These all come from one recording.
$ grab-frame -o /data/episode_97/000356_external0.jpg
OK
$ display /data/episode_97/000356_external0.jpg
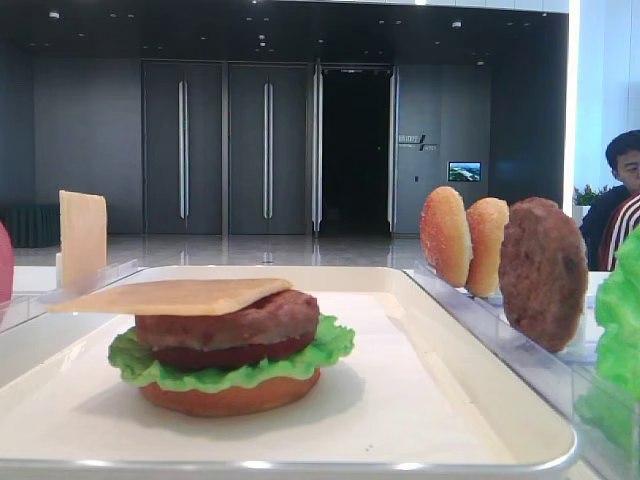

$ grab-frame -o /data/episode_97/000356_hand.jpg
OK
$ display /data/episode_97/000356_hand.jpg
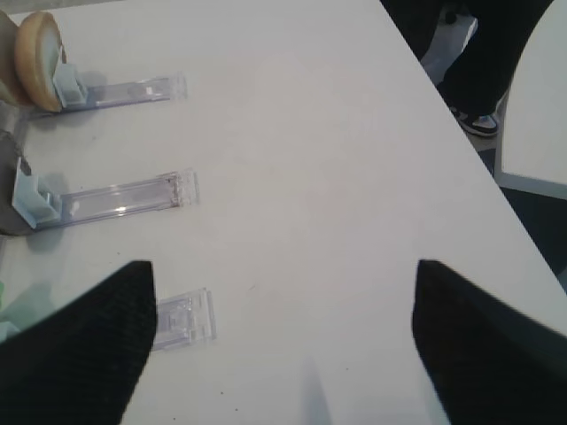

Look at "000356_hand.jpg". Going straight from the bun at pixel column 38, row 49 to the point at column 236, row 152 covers 17.6 centimetres.
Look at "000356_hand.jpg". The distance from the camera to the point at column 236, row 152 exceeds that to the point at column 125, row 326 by 29.3 centimetres.
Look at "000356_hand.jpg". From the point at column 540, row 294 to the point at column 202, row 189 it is 27.1 centimetres.
